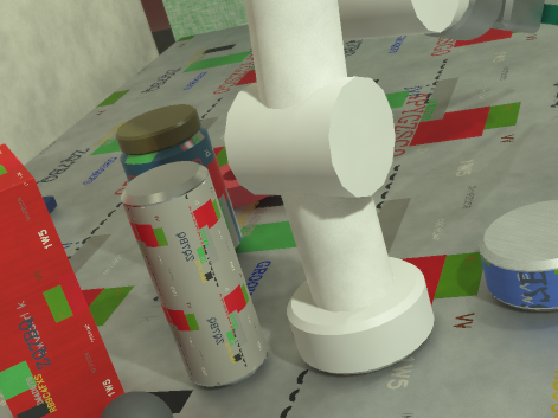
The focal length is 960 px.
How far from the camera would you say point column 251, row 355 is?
0.586m
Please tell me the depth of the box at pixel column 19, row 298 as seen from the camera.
0.531m
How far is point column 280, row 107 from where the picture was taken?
0.519m
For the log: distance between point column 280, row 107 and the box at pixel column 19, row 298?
0.178m
